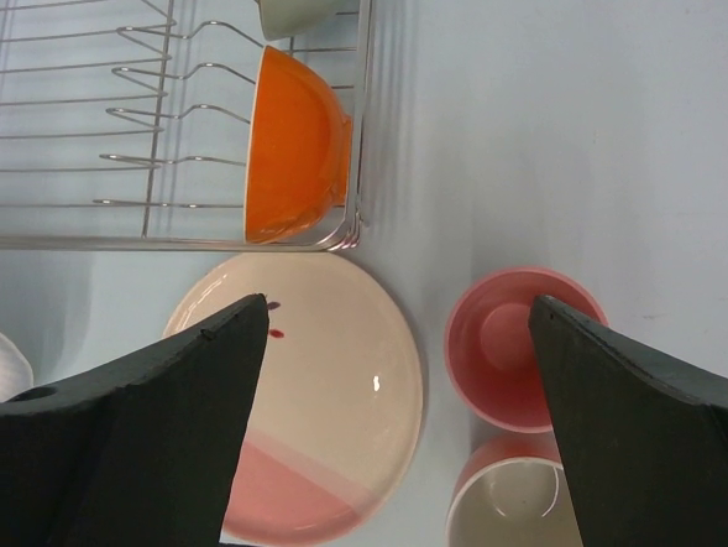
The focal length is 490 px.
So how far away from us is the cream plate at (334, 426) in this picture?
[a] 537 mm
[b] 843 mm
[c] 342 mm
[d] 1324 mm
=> c
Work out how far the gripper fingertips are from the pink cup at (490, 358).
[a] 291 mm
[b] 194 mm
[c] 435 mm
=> b
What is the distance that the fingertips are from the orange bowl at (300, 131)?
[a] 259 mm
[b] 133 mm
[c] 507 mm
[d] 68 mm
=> b
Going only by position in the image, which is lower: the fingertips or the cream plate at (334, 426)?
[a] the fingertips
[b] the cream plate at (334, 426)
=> b
